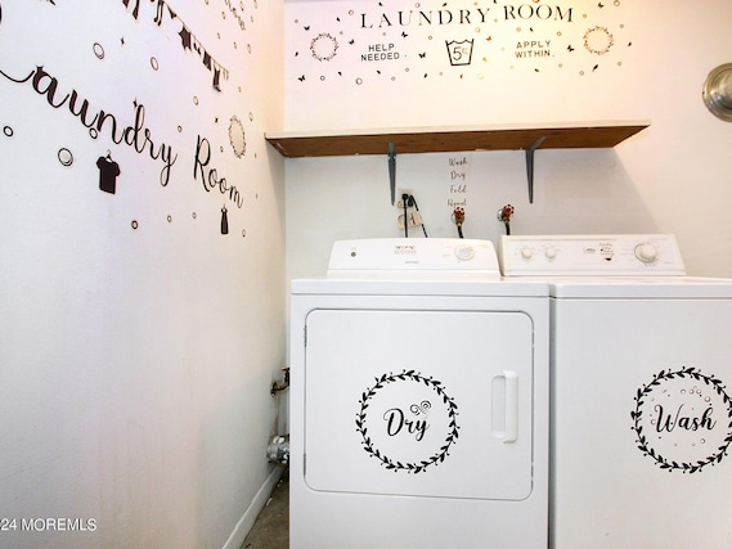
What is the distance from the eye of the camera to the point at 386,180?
66.6 inches

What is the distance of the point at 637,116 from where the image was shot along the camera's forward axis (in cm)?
154

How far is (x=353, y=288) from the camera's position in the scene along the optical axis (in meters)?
0.94

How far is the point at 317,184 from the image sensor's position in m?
1.73

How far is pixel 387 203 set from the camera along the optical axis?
1.69 metres

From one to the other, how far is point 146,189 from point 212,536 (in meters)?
1.05

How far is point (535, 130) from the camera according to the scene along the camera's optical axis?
135cm

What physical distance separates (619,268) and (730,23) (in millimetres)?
1382

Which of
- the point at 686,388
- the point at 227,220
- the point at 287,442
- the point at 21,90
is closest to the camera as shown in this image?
the point at 21,90

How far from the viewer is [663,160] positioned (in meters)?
1.53

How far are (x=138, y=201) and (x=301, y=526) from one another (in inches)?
37.3

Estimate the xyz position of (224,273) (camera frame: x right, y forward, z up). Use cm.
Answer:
(-47, 114, 0)

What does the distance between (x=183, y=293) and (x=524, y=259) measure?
121 centimetres

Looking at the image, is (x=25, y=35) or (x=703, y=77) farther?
(x=703, y=77)

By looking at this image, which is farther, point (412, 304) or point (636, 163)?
point (636, 163)

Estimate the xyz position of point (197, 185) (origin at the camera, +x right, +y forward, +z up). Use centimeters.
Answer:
(-49, 101, 26)

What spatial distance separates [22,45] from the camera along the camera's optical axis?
0.57m

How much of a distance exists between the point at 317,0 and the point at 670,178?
6.34ft

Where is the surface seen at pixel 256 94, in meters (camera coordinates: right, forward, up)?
(-0.44, 1.40, 0.74)

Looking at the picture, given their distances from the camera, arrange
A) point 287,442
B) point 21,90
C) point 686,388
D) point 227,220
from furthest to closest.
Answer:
point 287,442
point 227,220
point 686,388
point 21,90

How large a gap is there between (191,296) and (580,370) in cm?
107

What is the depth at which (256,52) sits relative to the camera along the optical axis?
4.59ft

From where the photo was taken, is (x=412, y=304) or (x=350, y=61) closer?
(x=412, y=304)
